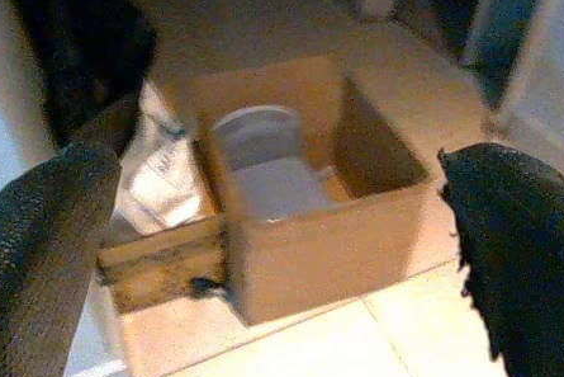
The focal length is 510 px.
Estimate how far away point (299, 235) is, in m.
0.75
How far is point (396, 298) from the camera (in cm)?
88.7
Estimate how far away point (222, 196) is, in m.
0.83
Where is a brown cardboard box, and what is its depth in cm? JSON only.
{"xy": [294, 264], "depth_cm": 78.7}
